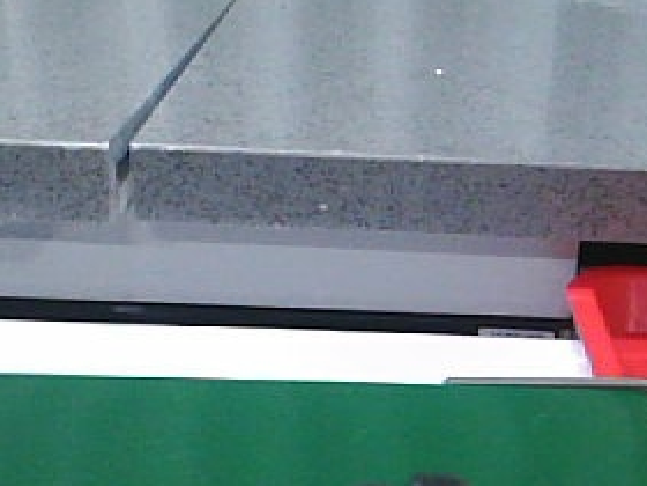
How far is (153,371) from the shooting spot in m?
0.534

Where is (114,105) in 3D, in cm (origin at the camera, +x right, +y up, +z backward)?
(-10.7, 7.1, -59.7)

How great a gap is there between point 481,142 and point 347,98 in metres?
0.099

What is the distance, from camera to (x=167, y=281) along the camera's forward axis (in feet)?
1.913

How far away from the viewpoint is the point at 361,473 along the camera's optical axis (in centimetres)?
34.0

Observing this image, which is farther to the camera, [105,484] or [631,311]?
[631,311]

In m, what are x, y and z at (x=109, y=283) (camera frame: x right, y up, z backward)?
(-0.108, -0.021, -0.585)

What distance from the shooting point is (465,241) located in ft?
1.840

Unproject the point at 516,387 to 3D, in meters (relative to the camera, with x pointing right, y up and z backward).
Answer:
(0.066, -0.049, -0.384)

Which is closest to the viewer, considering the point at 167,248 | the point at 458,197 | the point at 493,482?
the point at 493,482

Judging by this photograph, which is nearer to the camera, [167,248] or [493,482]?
[493,482]

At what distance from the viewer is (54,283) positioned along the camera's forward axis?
0.587 meters

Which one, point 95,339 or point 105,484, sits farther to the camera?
point 95,339

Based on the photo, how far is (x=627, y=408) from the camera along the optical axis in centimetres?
37.1

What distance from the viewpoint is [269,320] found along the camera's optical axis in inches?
23.04

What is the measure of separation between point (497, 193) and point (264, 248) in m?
0.121

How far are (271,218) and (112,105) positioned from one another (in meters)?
0.115

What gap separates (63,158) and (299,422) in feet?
0.742

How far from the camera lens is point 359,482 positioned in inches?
13.18

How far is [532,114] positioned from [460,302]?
10.9cm

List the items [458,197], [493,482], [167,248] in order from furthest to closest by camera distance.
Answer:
[167,248]
[458,197]
[493,482]

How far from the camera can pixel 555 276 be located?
565 mm

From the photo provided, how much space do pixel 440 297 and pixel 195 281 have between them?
4.91 inches
